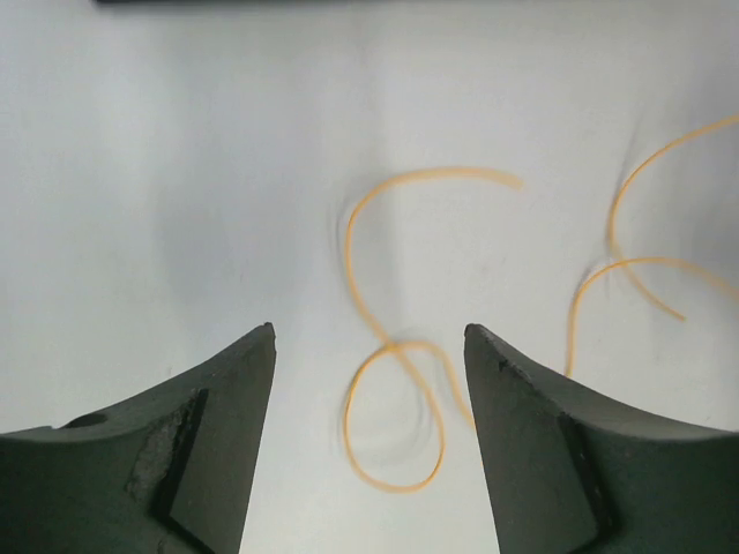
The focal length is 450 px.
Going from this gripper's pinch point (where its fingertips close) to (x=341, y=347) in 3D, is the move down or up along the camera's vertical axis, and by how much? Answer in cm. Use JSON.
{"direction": "down", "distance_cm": 2.4}

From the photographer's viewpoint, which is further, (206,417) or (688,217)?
(688,217)

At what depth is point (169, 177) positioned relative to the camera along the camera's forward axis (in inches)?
9.38

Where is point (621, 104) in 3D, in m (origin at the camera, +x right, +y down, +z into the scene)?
(0.158, -0.108, 0.281)

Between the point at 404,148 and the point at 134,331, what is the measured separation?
0.593 ft

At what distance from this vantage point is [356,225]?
258mm

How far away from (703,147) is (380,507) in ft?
1.029

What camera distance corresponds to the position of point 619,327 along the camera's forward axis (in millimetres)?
294

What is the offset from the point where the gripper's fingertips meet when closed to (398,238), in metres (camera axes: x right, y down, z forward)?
(0.018, -0.039, 0.113)

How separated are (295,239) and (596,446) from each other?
0.209 m

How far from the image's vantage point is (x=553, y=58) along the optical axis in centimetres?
27.0

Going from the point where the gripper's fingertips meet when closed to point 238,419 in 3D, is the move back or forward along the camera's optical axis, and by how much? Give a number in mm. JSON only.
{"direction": "back", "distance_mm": 41}

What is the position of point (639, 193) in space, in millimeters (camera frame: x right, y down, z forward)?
(174, -53, 288)

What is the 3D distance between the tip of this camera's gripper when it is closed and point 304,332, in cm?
11.5

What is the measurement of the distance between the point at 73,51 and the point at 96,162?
0.055 metres

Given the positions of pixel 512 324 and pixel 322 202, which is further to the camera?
pixel 512 324

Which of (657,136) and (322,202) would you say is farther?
(657,136)

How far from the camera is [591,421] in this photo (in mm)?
70

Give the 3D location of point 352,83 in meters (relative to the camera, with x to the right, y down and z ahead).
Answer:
(-0.010, -0.107, 0.251)

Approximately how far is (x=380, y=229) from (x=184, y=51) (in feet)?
0.458

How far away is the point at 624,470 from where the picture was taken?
0.181 ft

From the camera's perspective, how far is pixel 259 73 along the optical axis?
242 mm

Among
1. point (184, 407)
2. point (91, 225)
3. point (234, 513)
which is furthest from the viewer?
point (91, 225)

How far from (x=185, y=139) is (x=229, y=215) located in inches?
1.79

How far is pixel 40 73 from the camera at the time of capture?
8.83 inches

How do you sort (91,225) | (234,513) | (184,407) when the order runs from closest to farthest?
1. (184,407)
2. (234,513)
3. (91,225)

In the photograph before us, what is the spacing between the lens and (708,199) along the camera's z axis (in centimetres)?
29.8
